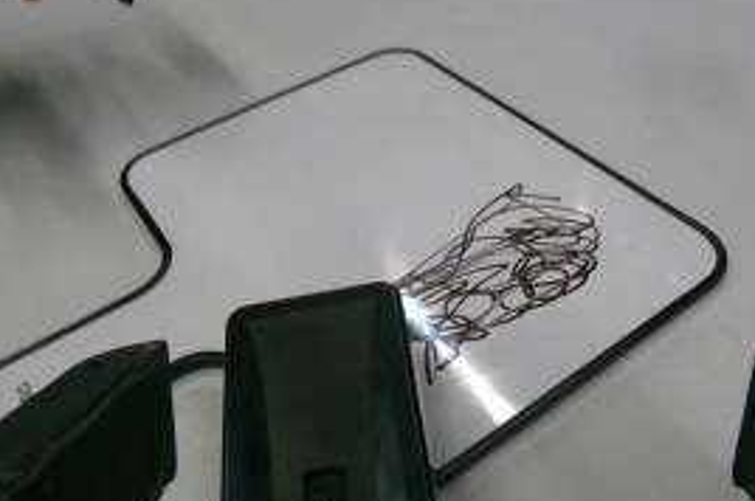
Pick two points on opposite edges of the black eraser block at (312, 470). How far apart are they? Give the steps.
Actual span ≈ 4.9 cm
Edge pixels: (223, 470), (429, 470)
Apparent span = 429 − 223 = 206 px
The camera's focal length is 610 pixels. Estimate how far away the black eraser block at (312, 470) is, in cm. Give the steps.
Depth = focal length × actual span / apparent span = 610 × 4.9 / 206 = 14.5 cm
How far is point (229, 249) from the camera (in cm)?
23.6
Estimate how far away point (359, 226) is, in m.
0.237
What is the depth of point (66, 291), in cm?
23.3
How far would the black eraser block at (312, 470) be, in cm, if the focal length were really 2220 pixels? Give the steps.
Depth = focal length × actual span / apparent span = 2220 × 4.9 / 206 = 52.8 cm
